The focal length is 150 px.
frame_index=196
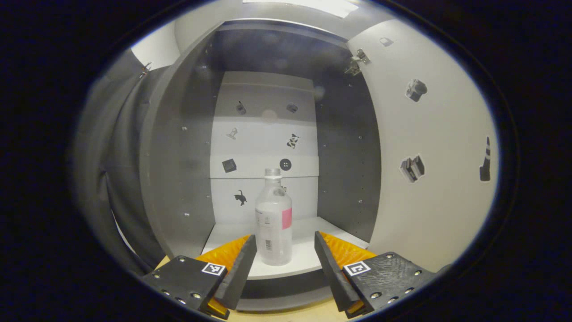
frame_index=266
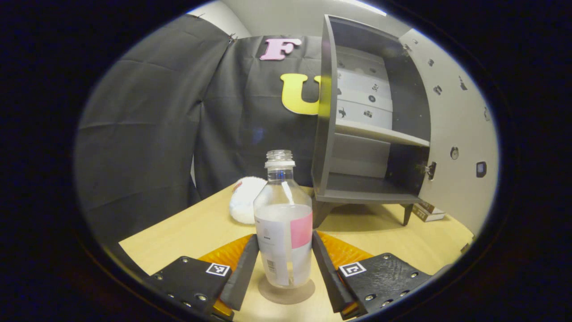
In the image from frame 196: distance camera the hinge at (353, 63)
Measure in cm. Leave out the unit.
25.7
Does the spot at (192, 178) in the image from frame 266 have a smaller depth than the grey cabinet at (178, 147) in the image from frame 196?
Nope.
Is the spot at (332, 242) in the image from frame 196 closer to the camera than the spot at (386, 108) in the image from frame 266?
Yep.
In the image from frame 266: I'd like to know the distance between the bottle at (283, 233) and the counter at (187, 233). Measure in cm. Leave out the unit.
36.2
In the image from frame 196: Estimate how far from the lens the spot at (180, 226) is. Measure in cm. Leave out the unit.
15.8
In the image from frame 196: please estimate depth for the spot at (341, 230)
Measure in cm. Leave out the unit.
34.1
